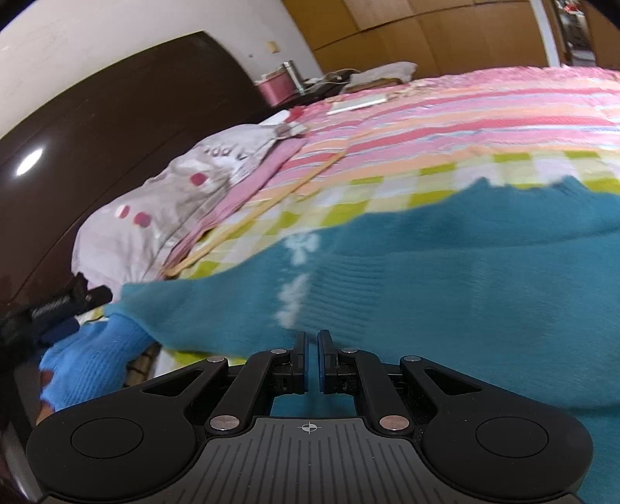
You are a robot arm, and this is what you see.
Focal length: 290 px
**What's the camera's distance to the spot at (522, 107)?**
About 0.382 metres from the camera.

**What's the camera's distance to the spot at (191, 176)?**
About 0.575 metres from the camera.

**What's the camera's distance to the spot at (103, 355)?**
About 0.259 metres from the camera.

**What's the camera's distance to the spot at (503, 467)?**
About 0.037 metres from the camera.

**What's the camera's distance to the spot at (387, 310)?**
About 0.209 metres from the camera.

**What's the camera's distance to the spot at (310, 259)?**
About 0.293 metres from the camera.

